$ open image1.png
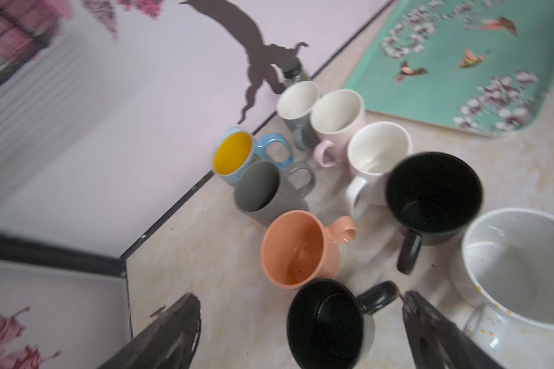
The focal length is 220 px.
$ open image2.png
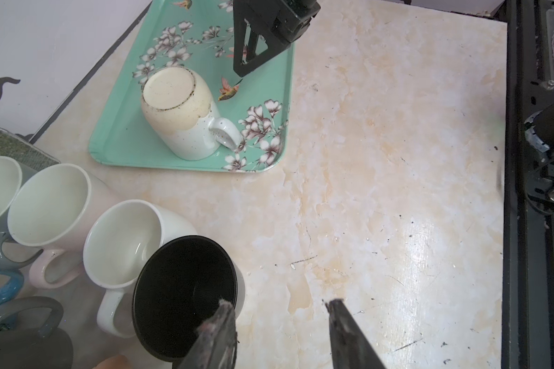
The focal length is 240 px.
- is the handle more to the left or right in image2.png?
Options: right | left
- left
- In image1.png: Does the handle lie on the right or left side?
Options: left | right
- right
